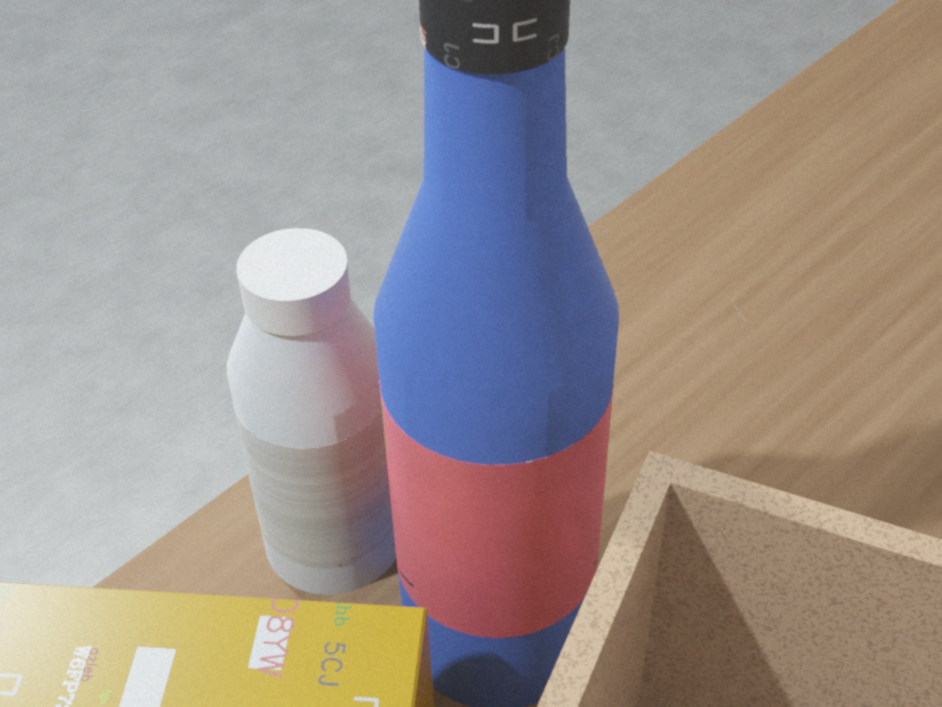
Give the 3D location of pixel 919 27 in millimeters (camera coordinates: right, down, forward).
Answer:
(233, -169, 660)

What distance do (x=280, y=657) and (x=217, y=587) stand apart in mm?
100

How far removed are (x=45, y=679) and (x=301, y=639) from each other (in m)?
0.065

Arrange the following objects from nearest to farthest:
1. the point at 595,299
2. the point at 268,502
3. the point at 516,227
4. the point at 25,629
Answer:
the point at 516,227
the point at 595,299
the point at 25,629
the point at 268,502

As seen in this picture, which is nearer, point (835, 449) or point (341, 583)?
point (341, 583)

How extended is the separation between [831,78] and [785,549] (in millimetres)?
395

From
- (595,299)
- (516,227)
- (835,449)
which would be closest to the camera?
(516,227)

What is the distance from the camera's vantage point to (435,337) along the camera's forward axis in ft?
0.941

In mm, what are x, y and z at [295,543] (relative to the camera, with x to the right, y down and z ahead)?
(-55, 60, 400)

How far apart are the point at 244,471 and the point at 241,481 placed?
37.42 inches

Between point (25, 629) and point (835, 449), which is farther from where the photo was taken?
point (835, 449)

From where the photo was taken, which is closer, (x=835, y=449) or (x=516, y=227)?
(x=516, y=227)

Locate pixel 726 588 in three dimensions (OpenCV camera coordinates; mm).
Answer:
(63, 58, 312)

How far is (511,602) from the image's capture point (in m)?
0.346

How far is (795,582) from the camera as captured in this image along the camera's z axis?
30.0 centimetres

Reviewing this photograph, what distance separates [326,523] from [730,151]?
0.964 ft

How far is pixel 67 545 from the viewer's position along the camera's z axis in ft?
4.323

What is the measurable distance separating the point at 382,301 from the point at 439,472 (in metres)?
0.045

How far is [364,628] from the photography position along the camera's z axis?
0.331 meters

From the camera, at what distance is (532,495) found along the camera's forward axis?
0.315 metres

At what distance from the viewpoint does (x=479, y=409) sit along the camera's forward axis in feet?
0.957

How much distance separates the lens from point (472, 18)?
238mm

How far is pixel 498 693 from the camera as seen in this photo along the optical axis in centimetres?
37.9
